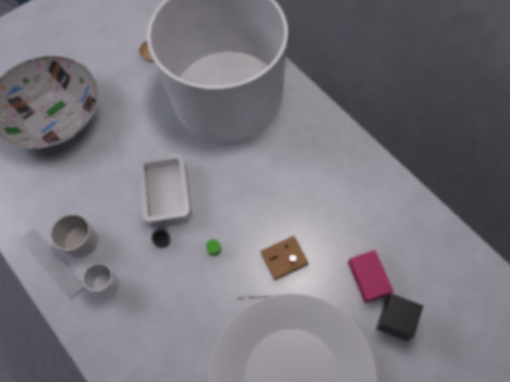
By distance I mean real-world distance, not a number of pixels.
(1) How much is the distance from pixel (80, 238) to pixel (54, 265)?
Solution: 60 millimetres
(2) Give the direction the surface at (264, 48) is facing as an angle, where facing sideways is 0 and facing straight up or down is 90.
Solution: 2°
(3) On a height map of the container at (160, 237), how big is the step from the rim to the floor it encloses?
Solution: 15 millimetres
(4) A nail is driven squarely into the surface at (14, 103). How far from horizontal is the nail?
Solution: 48°
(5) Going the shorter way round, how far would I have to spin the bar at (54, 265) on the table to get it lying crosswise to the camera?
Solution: 46°
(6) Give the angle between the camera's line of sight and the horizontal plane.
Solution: 64°
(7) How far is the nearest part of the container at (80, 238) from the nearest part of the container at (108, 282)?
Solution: 40 millimetres
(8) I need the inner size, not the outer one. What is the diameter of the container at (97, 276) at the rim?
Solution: 43 millimetres
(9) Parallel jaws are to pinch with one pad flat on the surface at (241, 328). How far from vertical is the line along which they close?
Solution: 25°
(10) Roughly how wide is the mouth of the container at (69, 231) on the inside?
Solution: 60 millimetres
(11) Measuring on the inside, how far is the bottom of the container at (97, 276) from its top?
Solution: 41 millimetres
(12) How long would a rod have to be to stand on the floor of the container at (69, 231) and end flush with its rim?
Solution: 47 millimetres
